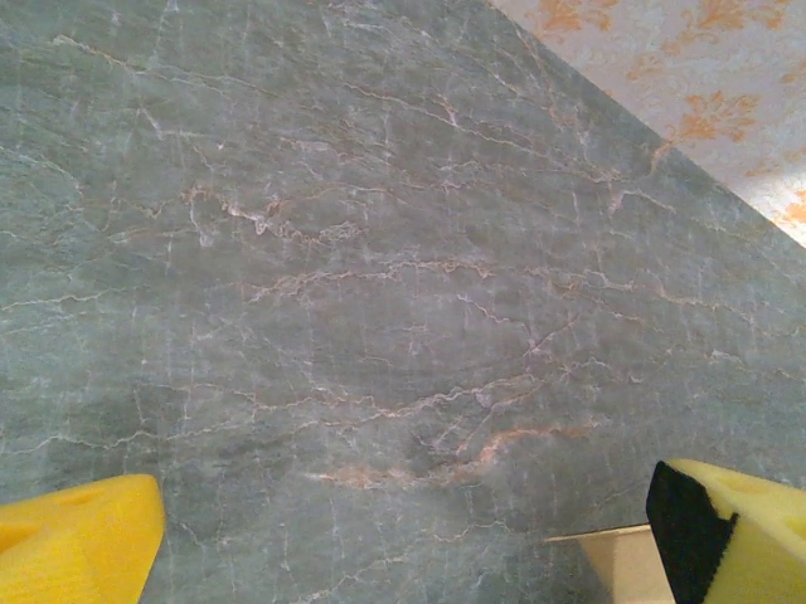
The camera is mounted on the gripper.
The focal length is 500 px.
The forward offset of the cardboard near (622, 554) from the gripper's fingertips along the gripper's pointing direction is 12.9 cm.
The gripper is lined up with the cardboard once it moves 13.0 cm right and 18.7 cm down.
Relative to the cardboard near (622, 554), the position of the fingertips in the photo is higher.
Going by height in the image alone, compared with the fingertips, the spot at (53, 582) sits lower.
